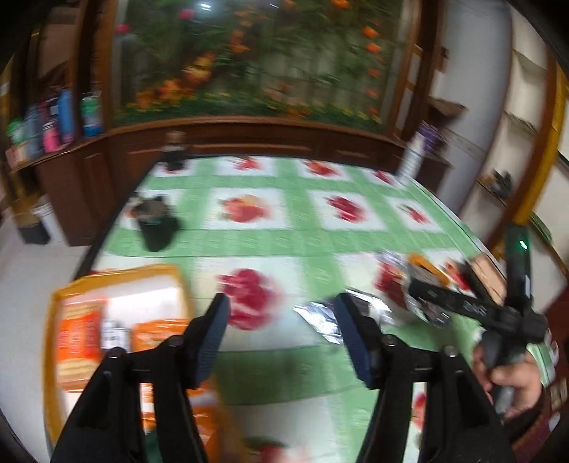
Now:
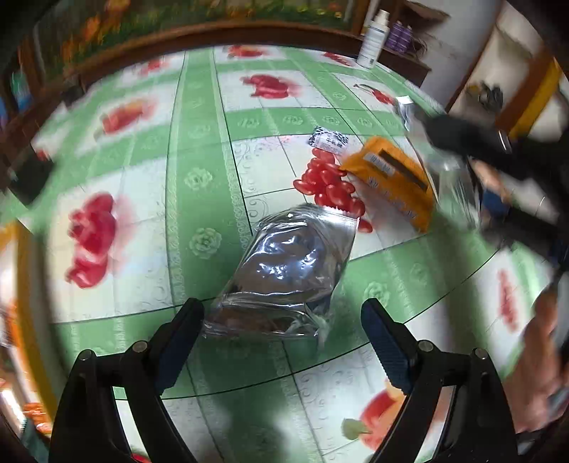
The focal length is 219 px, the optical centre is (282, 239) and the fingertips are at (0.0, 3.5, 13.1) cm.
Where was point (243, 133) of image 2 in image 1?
[340, 248]
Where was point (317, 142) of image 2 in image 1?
[383, 259]
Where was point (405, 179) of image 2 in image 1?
[433, 282]
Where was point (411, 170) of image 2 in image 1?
[435, 276]
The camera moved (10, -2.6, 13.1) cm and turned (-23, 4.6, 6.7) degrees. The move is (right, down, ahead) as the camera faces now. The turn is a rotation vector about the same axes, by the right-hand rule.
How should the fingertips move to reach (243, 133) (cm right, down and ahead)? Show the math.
In image 1: (340, 248)
Lens distortion: too large to triangulate
Depth ≈ 19.8 cm
Right of the camera ≈ -3.9 cm
Down from the camera ≈ -10.6 cm
Offset = (right, down, depth) - fingertips = (-3.9, -10.6, 19.8) - (0.0, 3.5, 13.1) = (-3.9, -14.1, 6.7) cm
Between the fingers? no
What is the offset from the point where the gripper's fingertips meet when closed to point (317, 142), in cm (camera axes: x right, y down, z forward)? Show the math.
In image 1: (383, 259)
Lens distortion: too large to triangulate
Depth ≈ 19.5 cm
Right of the camera ≈ 3.3 cm
Down from the camera ≈ -9.3 cm
Offset = (right, down, depth) - fingertips = (3.3, -9.3, 19.5) - (0.0, 3.5, 13.1) = (3.3, -12.8, 6.4) cm
Between the fingers? no
